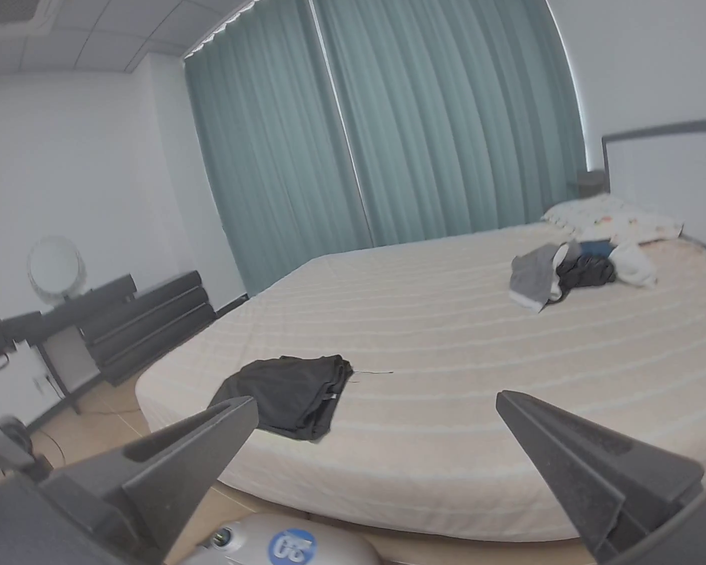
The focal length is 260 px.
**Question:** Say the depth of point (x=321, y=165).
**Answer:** Around 200.3 centimetres.

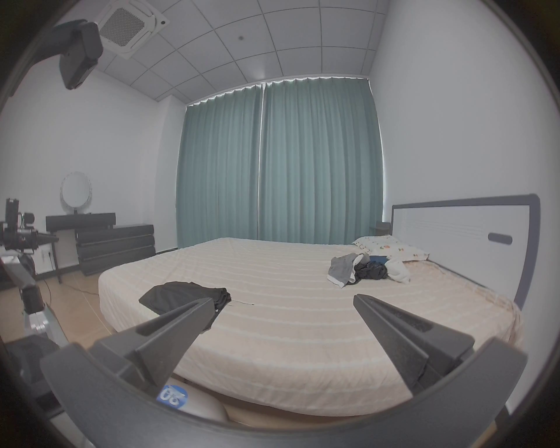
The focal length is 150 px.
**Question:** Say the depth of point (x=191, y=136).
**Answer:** Around 227.9 centimetres.

